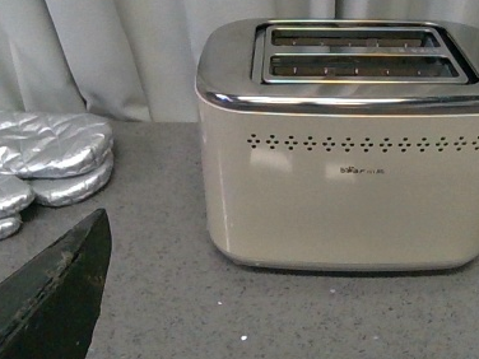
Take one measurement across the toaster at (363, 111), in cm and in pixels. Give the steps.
Actual size ≈ 21.3 cm
Edges: (363, 21), (363, 269)
Size in pixels = 269 - 21 = 248 px
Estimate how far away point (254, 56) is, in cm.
39.9
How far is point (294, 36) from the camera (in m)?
0.442
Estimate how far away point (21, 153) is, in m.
0.528
